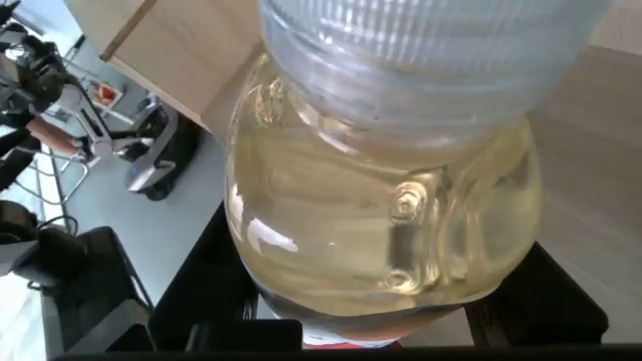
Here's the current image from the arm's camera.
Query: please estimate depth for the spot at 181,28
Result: 76.1 centimeters
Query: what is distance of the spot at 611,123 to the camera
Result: 39.1 centimeters
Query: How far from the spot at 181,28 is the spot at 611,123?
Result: 82.0 centimeters
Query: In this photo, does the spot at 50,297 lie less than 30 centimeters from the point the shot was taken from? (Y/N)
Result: N
